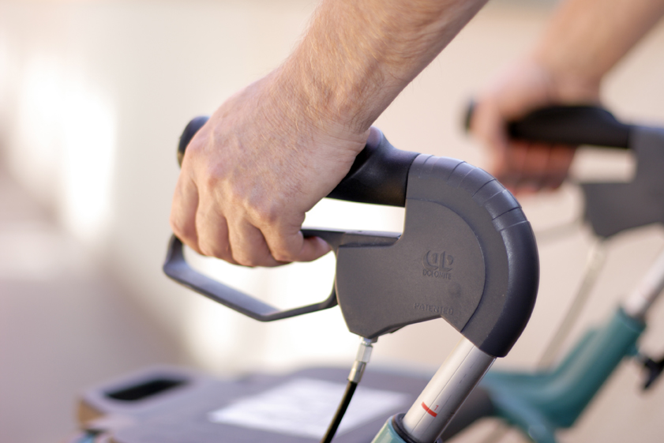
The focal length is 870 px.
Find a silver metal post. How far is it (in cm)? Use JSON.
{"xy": [446, 392], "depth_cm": 43.9}
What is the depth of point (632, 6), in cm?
67.9
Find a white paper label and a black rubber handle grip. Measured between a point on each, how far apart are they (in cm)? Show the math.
White paper label: pixel (308, 408), depth ≈ 63.2 cm
Black rubber handle grip: pixel (362, 176), depth ≈ 47.3 cm
Gap across the image ≈ 16.4 cm
Depth gap = 63.2 − 47.3 = 15.9 cm
Straight-line distance = √(gap across the image² + depth gap²) = √(16.4² + 15.9²) = 22.8 cm
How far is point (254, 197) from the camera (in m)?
0.466
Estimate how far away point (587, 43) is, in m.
0.733
